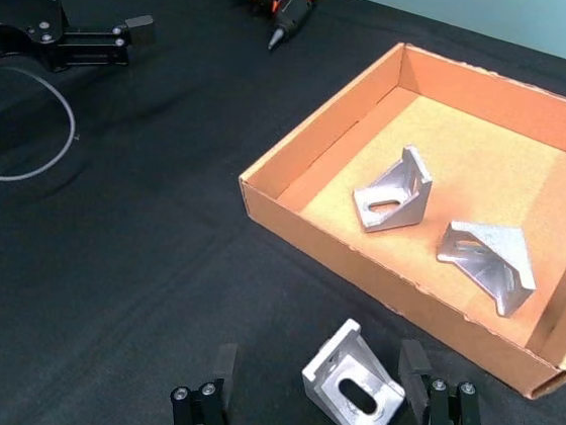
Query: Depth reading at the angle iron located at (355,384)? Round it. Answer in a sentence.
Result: Measured from the camera, the angle iron located at (355,384) is 20cm away.
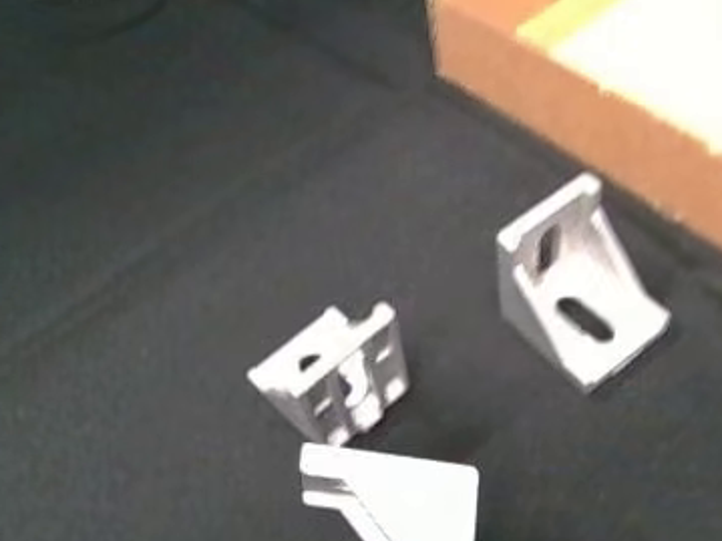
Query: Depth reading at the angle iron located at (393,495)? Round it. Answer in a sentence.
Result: Measured from the camera, the angle iron located at (393,495) is 16cm away.
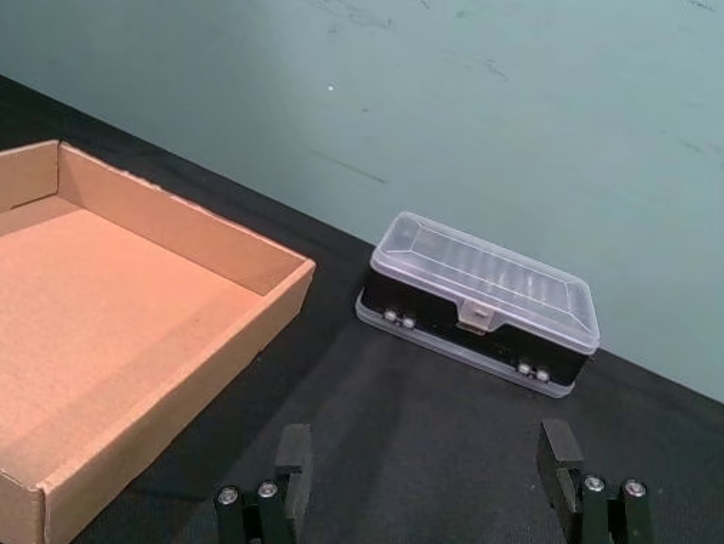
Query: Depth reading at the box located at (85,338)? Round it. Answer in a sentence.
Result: Measured from the camera, the box located at (85,338) is 29cm away.
